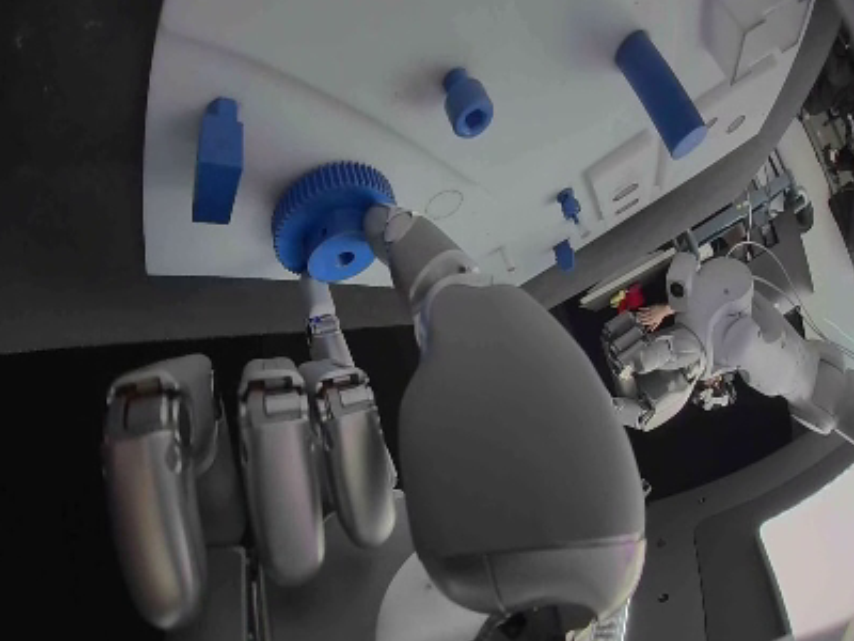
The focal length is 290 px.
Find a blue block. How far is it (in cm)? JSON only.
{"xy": [218, 163], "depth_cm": 5.9}
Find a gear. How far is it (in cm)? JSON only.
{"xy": [331, 223], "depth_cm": 11.9}
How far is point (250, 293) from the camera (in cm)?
17.2
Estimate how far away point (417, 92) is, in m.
0.07
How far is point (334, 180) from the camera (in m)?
0.11
